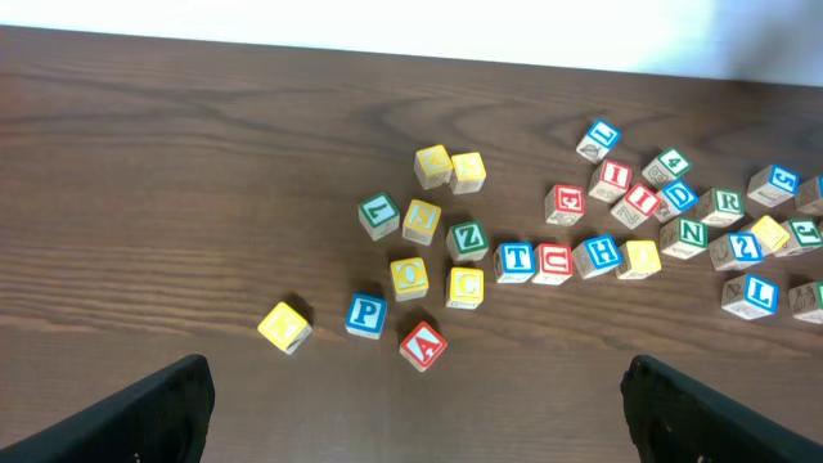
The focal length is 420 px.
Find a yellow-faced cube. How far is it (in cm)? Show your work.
Position in the image: (464, 283)
Endpoints: (464, 307), (466, 267)
Size in pixels = sqrt((466 - 464)**2 + (307 - 267)**2) = 40 px
True size ~ 3.6 cm
Depth = focal length * true size / size in pixels = 420 * 3.6 / 40 = 37.8 cm
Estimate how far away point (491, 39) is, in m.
0.499
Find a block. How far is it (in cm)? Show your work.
Position in the image: (750, 301)
Endpoints: (750, 274), (750, 319)
Size in pixels = 319 - 274 = 45 px
True size ~ 4.5 cm
Depth = focal length * true size / size in pixels = 420 * 4.5 / 45 = 42.0 cm
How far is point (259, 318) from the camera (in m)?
0.379
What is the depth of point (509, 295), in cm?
40.5
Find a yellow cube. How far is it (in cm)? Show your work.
Position in the image: (409, 278)
Endpoints: (406, 260), (413, 298)
Size in pixels = sqrt((413 - 406)**2 + (298 - 260)**2) = 39 px
True size ~ 3.5 cm
Depth = focal length * true size / size in pixels = 420 * 3.5 / 39 = 37.7 cm
